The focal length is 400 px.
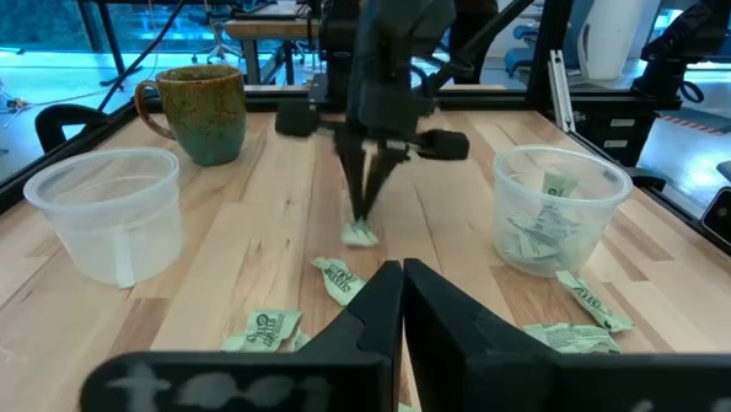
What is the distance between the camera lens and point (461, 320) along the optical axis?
0.069 meters

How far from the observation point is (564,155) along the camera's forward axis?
36.8cm

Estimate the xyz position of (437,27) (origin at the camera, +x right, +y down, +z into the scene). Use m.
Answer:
(0.057, -0.139, 0.309)

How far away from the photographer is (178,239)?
36.8cm

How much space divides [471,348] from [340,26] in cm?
66.1

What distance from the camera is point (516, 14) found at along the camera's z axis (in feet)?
2.218

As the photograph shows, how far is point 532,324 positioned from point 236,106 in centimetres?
41.8

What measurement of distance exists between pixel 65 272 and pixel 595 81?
4166mm

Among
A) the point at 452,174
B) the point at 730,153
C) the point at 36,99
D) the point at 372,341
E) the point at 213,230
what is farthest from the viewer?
the point at 36,99

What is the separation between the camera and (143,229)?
1.040 ft

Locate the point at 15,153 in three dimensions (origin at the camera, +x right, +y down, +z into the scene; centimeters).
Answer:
(-237.4, -35.8, 268.7)

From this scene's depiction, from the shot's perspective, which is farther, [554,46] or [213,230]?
[554,46]

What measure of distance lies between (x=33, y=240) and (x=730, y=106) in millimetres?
5356

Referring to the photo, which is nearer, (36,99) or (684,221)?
(684,221)

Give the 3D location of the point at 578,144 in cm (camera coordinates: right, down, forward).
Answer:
(34.3, -9.9, 63.6)

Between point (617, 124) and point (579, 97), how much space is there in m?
0.102

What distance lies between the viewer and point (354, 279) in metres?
0.341

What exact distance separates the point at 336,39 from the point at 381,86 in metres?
0.374

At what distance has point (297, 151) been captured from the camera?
0.584 m

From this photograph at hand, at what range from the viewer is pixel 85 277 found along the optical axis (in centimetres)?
34.5

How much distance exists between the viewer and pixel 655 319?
0.313m

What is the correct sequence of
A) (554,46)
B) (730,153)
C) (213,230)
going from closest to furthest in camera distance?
(213,230) < (554,46) < (730,153)

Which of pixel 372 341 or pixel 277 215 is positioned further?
pixel 277 215
